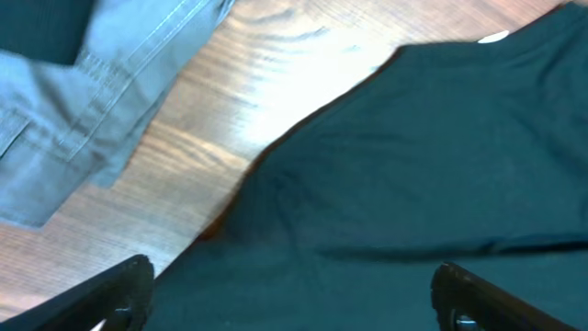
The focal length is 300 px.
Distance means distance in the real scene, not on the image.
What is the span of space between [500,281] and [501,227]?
0.061 m

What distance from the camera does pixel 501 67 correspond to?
275 millimetres

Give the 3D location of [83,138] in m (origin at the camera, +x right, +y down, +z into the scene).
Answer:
(-0.117, -0.015, 0.163)

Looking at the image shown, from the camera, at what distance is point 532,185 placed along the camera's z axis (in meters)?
0.302

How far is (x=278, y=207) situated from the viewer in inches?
10.07

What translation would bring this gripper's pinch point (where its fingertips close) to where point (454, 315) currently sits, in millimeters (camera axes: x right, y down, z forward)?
(46, 9, -12)

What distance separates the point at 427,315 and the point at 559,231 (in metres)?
0.171

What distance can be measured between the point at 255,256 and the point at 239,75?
0.152m

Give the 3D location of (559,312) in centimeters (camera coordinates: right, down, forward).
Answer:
(29.7, 16.4, 33.4)

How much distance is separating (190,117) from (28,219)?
0.117 metres

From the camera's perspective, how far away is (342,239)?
27.0 cm

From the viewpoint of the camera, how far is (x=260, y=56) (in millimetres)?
236

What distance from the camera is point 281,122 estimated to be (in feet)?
0.809

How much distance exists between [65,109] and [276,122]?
0.454ft

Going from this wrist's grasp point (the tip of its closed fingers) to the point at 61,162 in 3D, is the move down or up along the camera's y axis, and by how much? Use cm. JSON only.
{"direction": "up", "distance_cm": 3.6}

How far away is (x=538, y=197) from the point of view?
306mm

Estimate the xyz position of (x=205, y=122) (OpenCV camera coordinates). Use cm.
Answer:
(-7.1, -3.4, 23.5)

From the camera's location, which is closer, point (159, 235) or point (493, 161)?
point (159, 235)

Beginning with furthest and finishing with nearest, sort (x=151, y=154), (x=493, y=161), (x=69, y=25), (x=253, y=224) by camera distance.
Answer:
(x=493, y=161) > (x=253, y=224) > (x=151, y=154) > (x=69, y=25)

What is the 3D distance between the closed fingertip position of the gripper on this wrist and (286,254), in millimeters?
173

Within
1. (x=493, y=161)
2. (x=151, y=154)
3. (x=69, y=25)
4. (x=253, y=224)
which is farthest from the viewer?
(x=493, y=161)

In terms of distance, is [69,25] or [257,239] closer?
[69,25]

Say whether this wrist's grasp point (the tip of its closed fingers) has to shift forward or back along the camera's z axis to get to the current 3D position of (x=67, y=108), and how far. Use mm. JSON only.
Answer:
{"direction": "forward", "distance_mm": 62}

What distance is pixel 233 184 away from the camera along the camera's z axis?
24.7 cm

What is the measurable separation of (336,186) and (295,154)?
0.046m

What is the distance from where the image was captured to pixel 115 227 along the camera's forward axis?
23.4cm
